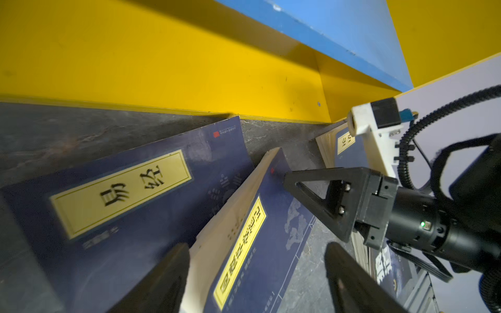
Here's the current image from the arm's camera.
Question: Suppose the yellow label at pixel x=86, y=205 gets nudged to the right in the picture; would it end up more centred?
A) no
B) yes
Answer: B

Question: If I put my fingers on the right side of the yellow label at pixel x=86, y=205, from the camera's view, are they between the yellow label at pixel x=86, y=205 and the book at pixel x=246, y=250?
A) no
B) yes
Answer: B

